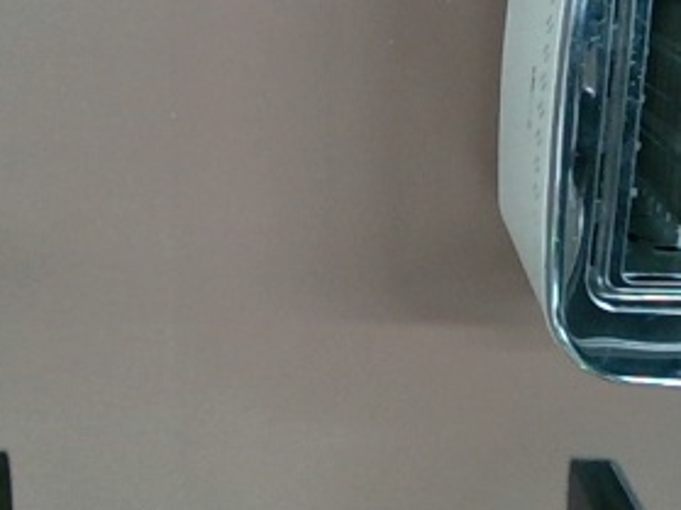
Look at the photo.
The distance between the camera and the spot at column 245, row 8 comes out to five hundred fifty-six millimetres.
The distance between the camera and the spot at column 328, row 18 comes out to five hundred fifty-seven millimetres.
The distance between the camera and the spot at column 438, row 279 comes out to six hundred nineteen millimetres.
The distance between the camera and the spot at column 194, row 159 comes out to five hundred ninety-two millimetres.
